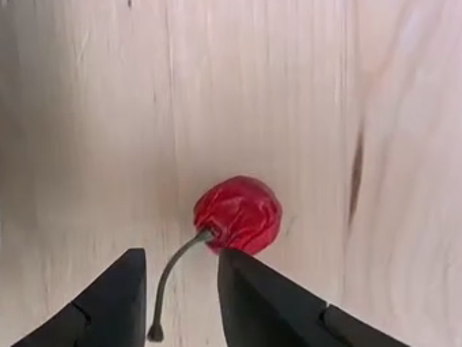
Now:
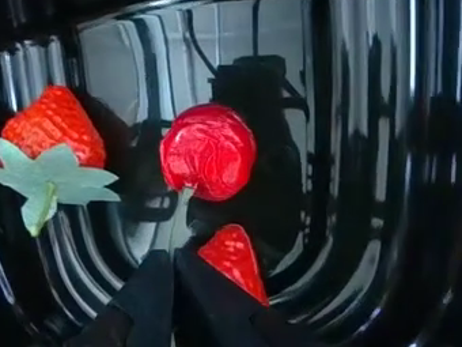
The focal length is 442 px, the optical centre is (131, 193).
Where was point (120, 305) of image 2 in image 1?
on the gripper
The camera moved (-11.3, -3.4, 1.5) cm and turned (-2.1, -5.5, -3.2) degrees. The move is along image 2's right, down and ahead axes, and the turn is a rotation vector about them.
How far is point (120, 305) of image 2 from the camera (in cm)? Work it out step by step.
In image 1: it moves with the camera, so can't triangulate
Estimated depth ≈ 7.5 cm
